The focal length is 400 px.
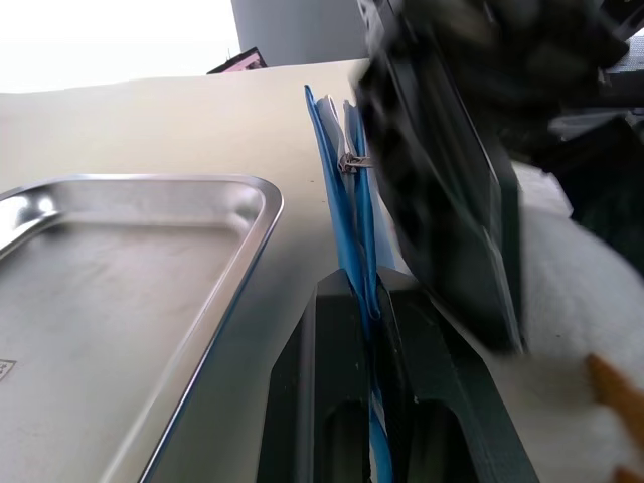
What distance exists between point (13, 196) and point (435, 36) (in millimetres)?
298

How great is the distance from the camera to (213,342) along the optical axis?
0.513 feet

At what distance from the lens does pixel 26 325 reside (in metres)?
0.209

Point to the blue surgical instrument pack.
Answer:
(347,215)

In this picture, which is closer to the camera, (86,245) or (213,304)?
(213,304)

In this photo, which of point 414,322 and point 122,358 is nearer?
point 414,322

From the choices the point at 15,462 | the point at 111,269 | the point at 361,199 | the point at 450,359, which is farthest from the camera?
the point at 111,269

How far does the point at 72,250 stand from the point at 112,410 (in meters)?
0.143

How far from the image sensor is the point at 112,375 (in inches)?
6.92

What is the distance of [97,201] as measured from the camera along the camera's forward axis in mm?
281

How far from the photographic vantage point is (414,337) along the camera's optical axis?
6.6cm

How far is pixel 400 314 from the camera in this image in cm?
7.1

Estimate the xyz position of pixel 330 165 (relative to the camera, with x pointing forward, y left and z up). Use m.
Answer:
(0.104, -0.002, 0.020)

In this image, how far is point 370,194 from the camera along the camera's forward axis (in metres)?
0.091

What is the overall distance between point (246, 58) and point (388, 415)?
1.069 m

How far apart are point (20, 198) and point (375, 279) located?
0.966ft

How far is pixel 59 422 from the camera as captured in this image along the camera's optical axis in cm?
15.9

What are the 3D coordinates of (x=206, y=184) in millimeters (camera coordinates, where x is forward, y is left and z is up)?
(257, 76, 37)
